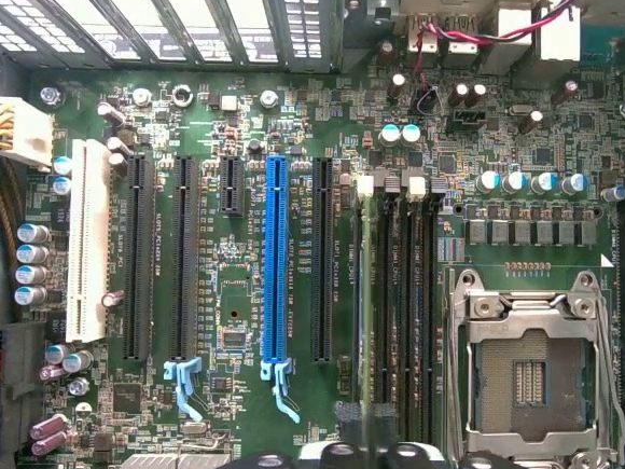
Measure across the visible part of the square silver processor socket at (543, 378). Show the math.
True size ≈ 7.8 cm
Opposite edges: (446, 377), (613, 380)
Size in pixels = √((613 − 446)² + (380 − 377)²) = 167 px
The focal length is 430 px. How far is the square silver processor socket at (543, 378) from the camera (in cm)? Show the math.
Depth = focal length × true size ÷ size in pixels = 430 × 7.8 ÷ 167 = 20.1 cm
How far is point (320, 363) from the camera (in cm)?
19.3
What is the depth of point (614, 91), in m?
0.20
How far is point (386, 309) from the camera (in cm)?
19.2
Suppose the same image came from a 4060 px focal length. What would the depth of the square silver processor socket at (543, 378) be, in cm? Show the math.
Depth = focal length × true size ÷ size in pixels = 4060 × 7.8 ÷ 167 = 189.6 cm
